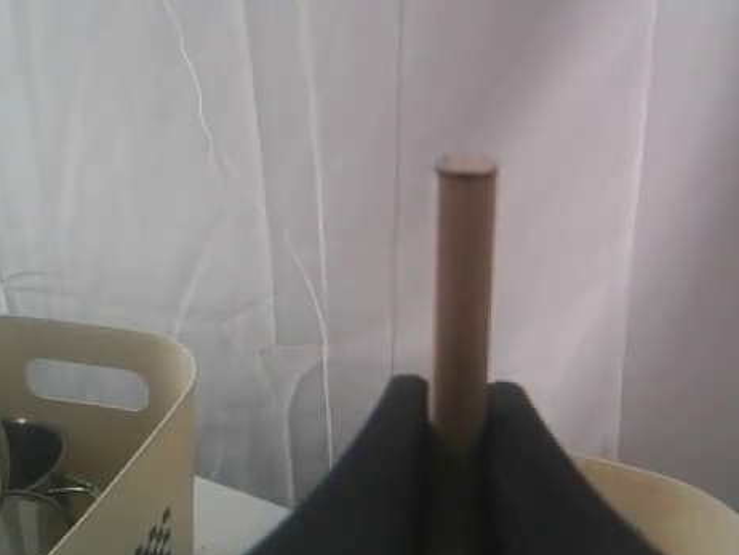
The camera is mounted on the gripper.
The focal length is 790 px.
How far am I from the chopstick at 466,272, measured at the fingertips?
[A] 36 millimetres
[B] 138 millimetres
[C] 71 millimetres
[A]
